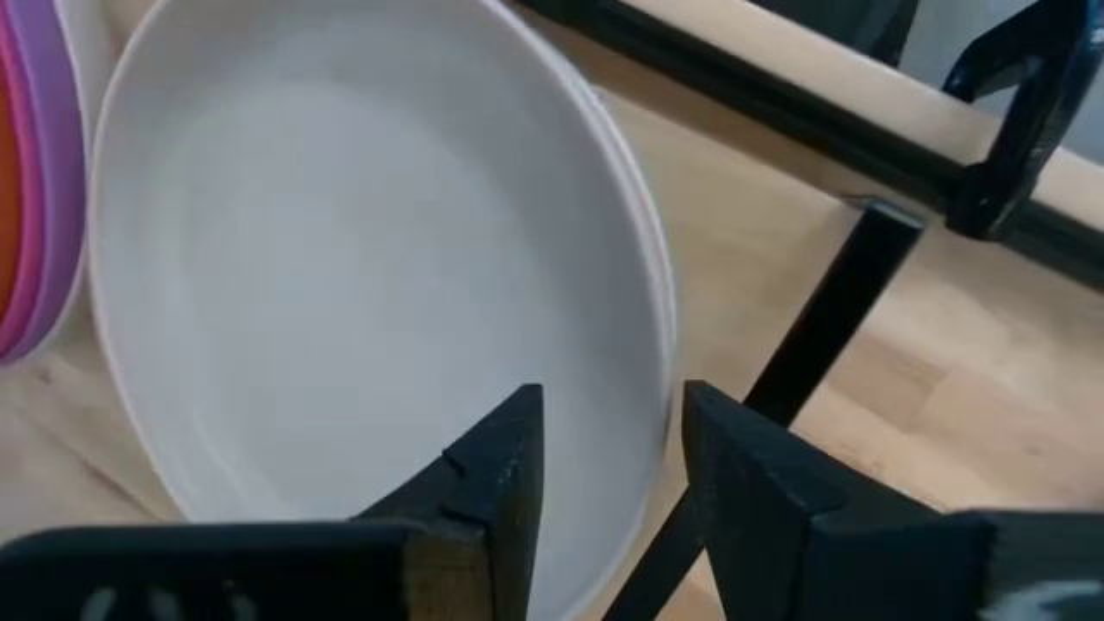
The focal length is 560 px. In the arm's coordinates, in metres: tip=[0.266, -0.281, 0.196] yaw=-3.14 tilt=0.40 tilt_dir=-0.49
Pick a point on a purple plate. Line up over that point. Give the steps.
Purple plate: pixel (56, 109)
Spot straight below the gripper: (717, 286)
Offset right in the image ≈ -0.172 m
Offset up in the image ≈ 0.066 m
Image right, in the arm's axes = (cos(yaw), sin(yaw)) = (cos(-3.14), sin(-3.14)) = (-1.000, -0.002)
Image up, in the arm's axes = (-sin(yaw), cos(yaw)) = (0.002, -1.000)
Move = offset right × image right + offset up × image up = -0.172 × (-1.000, -0.002) + 0.066 × (0.002, -1.000) = (0.172, -0.066) m
Goal = tip + move = (0.266, -0.281) + (0.172, -0.066) = (0.438, -0.347) m
Distance to move = √(0.172² + (-0.066)²) = 0.184 m
Lined up to begin with (within 0.02 m)? 0.184 ≥ 0.02, so no
